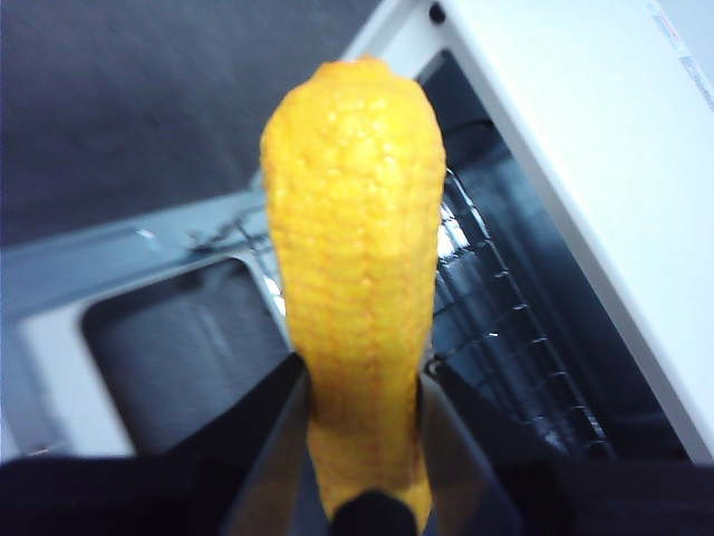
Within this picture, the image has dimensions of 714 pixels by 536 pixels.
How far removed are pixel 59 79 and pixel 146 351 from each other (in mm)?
173

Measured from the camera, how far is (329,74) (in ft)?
0.323

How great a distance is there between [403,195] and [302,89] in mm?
28

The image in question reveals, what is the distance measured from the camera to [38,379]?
207 mm

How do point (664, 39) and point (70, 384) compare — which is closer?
point (70, 384)

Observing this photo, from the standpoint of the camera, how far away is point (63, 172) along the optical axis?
283mm

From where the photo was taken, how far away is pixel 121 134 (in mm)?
309

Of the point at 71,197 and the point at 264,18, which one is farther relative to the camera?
the point at 264,18

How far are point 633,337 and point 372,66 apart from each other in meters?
0.131

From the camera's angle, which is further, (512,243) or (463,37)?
(512,243)

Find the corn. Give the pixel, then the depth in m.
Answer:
(351,247), 0.096 m

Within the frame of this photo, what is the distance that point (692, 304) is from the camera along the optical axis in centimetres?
17.9

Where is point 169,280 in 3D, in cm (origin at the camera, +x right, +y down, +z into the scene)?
(-11.4, 0.9, 29.3)

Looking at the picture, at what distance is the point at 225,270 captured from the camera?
31.4 centimetres

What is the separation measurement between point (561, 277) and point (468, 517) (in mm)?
369

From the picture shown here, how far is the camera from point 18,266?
0.217 metres

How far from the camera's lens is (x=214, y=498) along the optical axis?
5.6cm

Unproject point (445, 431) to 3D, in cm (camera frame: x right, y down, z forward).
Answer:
(1.5, 3.0, 9.2)
